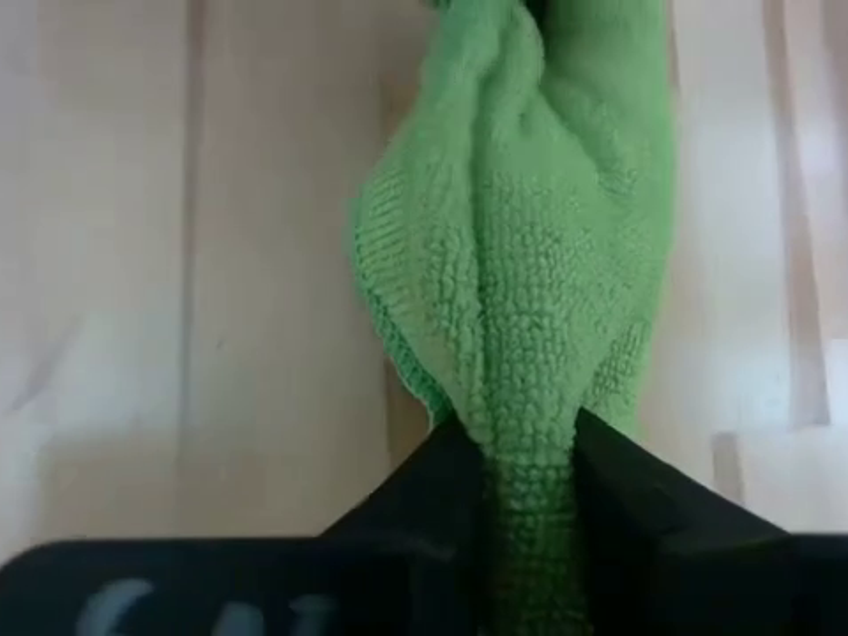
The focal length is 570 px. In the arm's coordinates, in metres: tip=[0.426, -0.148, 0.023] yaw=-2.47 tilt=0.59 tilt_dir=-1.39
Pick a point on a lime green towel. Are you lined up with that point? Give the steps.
Lime green towel: pixel (514, 209)
Where the gripper would land: (465, 422)
Error right in the picture: about -0.004 m
Error up in the picture: about 0.038 m
Picture right, in the arm's axes = (cos(yaw), sin(yaw)) = (cos(-2.47), sin(-2.47)) = (-0.783, -0.622)
Picture up, in the arm's axes = (-sin(yaw), cos(yaw)) = (0.622, -0.783)
Move = error right * picture right + error up * picture up = -0.004 * (-0.783, -0.622) + 0.038 * (0.622, -0.783) = (0.027, -0.027) m
New position = tip + move = (0.426, -0.148) + (0.027, -0.027) = (0.453, -0.175) m
Distance to move = sqrt(0.027^2 + (-0.027)^2) = 0.038 m
Lined up (within 0.02 m)? 0.038 >= 0.02, so no
